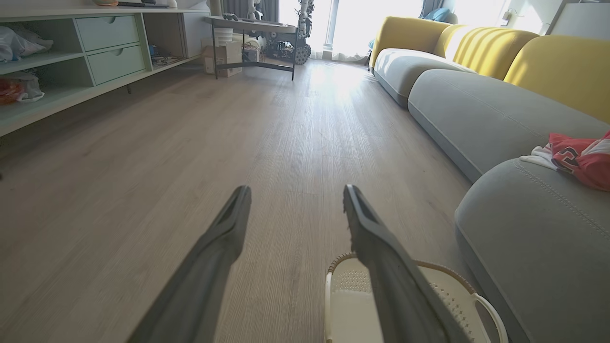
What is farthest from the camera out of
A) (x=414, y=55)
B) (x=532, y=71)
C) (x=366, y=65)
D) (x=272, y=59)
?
(x=366, y=65)

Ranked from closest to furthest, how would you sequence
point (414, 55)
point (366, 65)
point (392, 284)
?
point (392, 284), point (414, 55), point (366, 65)

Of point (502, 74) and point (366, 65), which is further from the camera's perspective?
point (366, 65)

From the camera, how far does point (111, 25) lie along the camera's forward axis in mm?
1162

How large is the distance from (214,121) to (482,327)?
1400 millimetres

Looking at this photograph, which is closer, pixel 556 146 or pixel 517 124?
pixel 556 146

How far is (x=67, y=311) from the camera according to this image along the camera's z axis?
480 mm

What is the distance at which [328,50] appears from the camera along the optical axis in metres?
3.774

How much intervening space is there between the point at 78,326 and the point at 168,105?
4.425ft

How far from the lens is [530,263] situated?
444mm

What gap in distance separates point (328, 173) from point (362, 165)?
198 mm

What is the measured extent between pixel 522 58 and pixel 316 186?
164.6cm

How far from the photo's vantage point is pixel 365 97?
2097 millimetres

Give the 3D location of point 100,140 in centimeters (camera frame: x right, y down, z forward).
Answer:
(-96.7, -11.6, 108.6)

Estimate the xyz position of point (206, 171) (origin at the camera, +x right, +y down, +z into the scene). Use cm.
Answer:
(-40.0, 2.8, 95.7)

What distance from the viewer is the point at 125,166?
931 mm

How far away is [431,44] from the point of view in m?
2.621

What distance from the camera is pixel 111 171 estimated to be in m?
0.902

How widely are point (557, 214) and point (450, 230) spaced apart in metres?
0.402

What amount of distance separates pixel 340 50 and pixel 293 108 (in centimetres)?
267.7

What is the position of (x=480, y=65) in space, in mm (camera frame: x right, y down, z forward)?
(1404, -784, 1798)

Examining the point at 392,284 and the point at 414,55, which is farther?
the point at 414,55

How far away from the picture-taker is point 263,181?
931 millimetres
